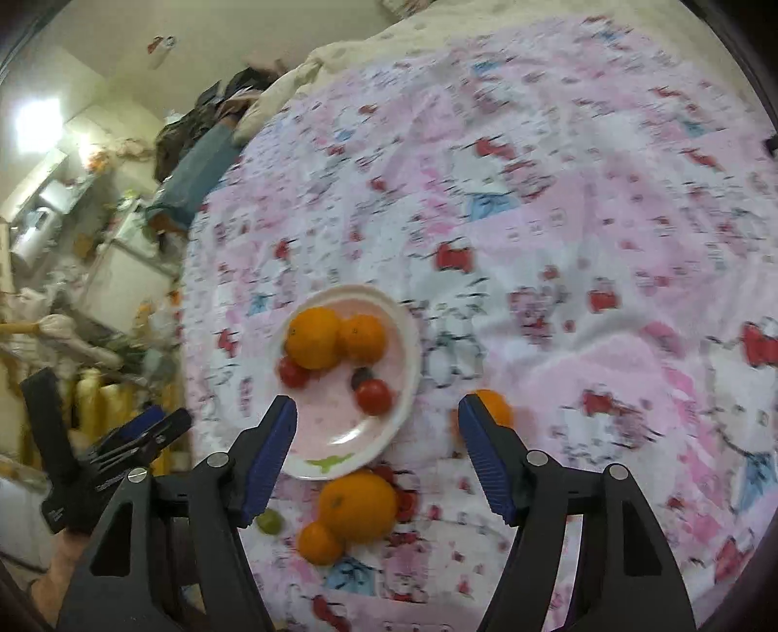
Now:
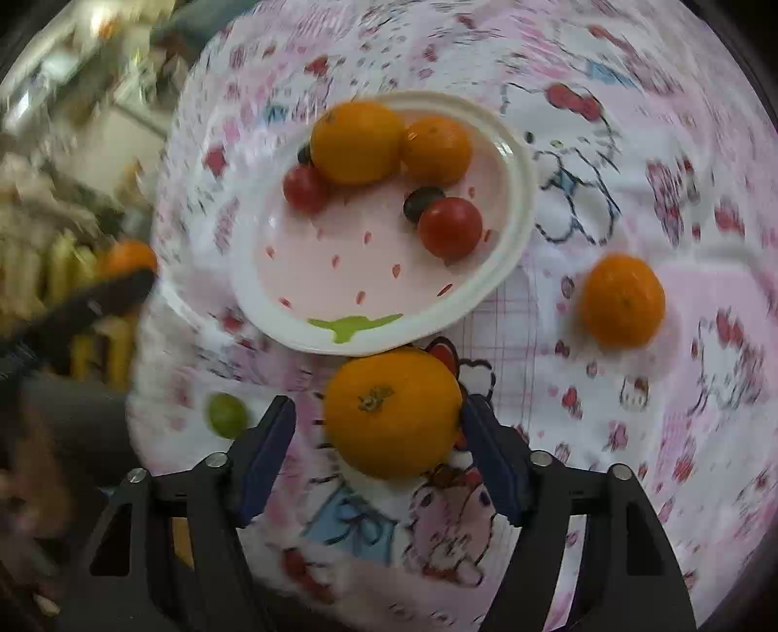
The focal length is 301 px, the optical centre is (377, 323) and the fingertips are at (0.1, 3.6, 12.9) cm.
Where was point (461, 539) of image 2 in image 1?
[410, 575]
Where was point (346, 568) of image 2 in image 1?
[351, 602]
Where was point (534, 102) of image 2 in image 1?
[428, 269]
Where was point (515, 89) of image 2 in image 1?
[415, 259]
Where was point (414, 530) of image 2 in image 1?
[385, 573]
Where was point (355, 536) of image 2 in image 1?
[352, 581]
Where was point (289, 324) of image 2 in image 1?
[295, 464]
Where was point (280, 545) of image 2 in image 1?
[310, 596]
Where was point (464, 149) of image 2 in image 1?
[378, 338]
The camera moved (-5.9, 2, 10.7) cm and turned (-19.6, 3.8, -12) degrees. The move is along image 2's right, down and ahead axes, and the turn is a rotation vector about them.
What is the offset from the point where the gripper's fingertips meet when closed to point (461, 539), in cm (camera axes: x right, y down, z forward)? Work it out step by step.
In image 1: (410, 575)
Lens distortion: too large to triangulate
Estimated depth ≈ 10.9 cm
Right of the camera ≈ 3.9 cm
Down from the camera ≈ 10.0 cm
Offset = (right, down, depth) - fingertips = (3.9, 10.0, 10.9) - (0.1, 3.6, 12.9) = (3.8, 6.4, -2.0) cm
Is that point where the fingertips would close? no
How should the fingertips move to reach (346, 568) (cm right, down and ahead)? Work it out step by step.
In image 1: (351, 602)
Lens distortion: too large to triangulate
Estimated depth ≈ 12.1 cm
Right of the camera ≈ -1.6 cm
Down from the camera ≈ 13.2 cm
Offset = (right, down, depth) - fingertips = (-1.6, 13.2, 12.1) - (0.1, 3.6, 12.9) = (-1.7, 9.6, -0.8) cm
Is that point where the fingertips would close? no
